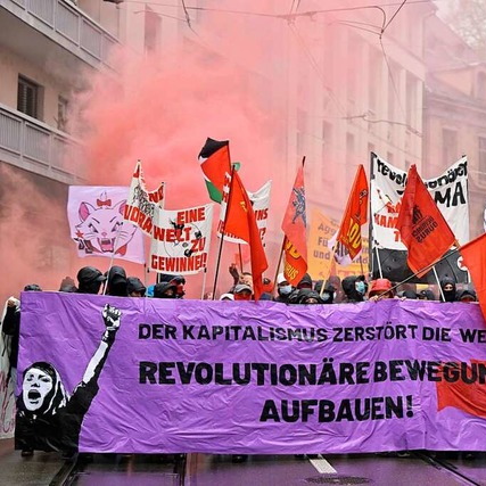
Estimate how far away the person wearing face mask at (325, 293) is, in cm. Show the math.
Endpoints: (327, 280), (327, 304)
Physical size ~ 29.4 cm
Size in the image = 304 - 280 = 24 px
Focal length ~ 1240 px
Distance from the camera = focal length * physical size / size in the image = 1240 * 29.4 / 24 = 1519.0 cm
